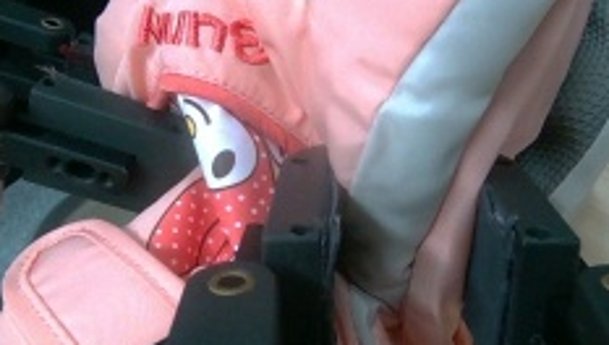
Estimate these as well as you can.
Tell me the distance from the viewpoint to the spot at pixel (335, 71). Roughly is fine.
Approximately 8 cm
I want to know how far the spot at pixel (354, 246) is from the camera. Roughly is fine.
Approximately 9 cm
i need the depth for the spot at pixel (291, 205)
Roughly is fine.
Approximately 8 cm
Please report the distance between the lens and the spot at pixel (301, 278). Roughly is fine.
Approximately 7 cm
